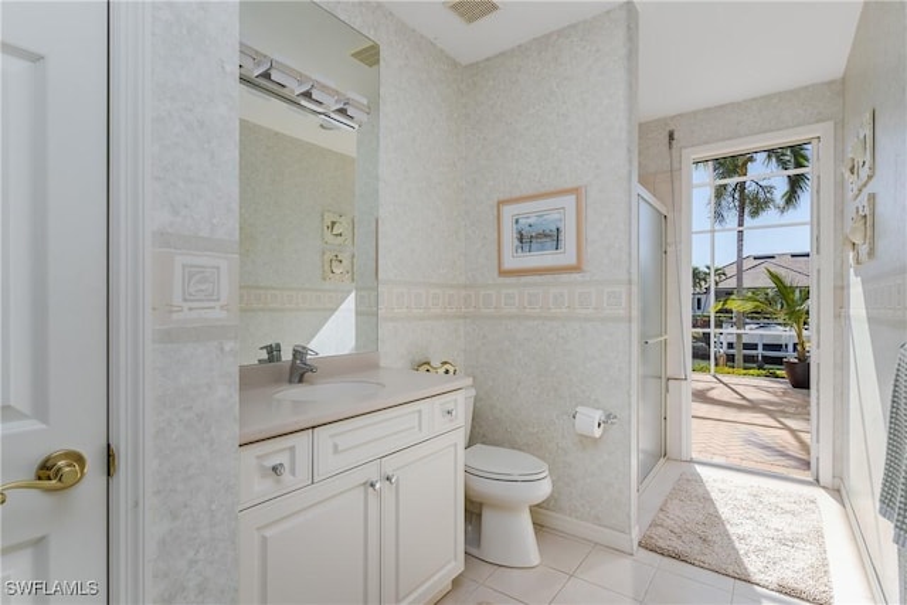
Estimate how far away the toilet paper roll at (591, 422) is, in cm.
213.5
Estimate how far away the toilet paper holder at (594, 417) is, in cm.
214.6
